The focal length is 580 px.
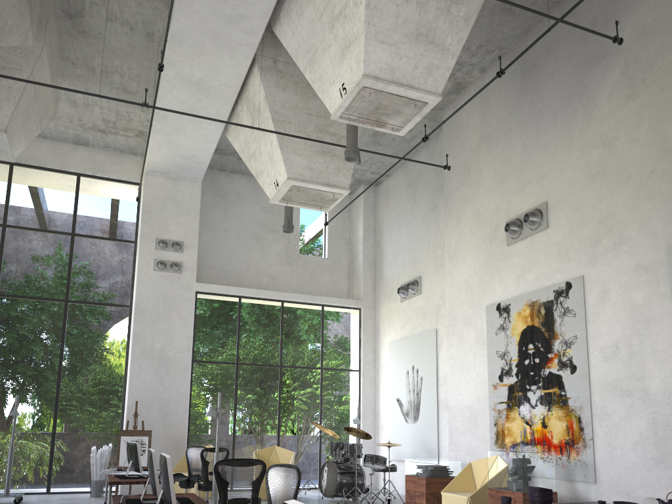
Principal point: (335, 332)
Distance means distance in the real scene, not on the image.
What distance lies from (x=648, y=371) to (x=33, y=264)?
29684 millimetres

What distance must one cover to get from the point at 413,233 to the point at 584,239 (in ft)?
20.6

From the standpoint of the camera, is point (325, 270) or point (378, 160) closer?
point (378, 160)

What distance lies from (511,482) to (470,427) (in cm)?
1302

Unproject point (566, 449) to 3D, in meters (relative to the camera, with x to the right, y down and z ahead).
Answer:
(3.45, 1.75, 8.63)

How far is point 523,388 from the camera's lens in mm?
9624

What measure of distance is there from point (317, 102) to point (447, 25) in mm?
3615

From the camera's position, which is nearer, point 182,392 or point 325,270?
point 182,392

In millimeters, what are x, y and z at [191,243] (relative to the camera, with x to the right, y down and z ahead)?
(-3637, -2221, 14488)

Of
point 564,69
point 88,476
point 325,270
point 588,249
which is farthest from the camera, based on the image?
point 88,476

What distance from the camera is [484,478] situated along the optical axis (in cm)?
960

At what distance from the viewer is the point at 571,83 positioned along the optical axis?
9173mm

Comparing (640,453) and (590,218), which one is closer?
(640,453)

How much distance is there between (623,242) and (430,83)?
343 cm

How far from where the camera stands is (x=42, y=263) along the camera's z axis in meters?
27.6

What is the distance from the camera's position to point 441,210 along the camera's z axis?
13401mm

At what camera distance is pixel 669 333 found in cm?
723

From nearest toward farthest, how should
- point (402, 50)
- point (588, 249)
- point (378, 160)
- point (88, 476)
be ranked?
point (402, 50), point (588, 249), point (378, 160), point (88, 476)

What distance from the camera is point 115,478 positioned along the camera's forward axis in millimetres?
9029

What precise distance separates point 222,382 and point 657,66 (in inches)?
929

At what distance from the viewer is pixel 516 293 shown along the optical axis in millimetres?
9998

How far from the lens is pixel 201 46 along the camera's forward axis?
964cm

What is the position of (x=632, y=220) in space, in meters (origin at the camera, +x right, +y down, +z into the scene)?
(4.05, -1.53, 7.87)
